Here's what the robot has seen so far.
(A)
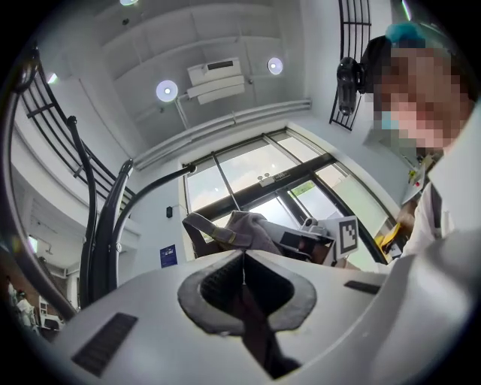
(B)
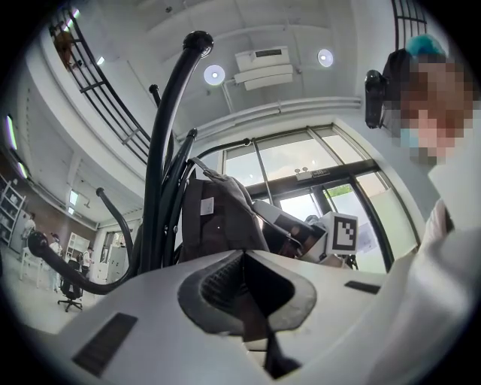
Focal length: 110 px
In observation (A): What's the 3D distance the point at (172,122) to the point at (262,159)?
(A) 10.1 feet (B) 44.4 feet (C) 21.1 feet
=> A
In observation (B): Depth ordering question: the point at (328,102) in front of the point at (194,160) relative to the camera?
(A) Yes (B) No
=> B
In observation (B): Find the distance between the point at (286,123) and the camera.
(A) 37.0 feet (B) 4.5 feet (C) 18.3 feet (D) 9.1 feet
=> D
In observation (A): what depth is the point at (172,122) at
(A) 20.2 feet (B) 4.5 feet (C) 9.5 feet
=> C
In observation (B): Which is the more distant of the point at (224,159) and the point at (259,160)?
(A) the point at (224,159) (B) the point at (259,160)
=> A
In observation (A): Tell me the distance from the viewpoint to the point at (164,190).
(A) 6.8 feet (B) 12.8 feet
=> A
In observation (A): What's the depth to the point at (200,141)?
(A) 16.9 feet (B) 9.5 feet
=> B
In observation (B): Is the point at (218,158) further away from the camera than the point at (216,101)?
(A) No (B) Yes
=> A
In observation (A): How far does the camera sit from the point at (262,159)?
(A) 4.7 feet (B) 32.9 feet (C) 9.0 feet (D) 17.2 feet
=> C
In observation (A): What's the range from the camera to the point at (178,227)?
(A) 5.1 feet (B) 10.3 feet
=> A
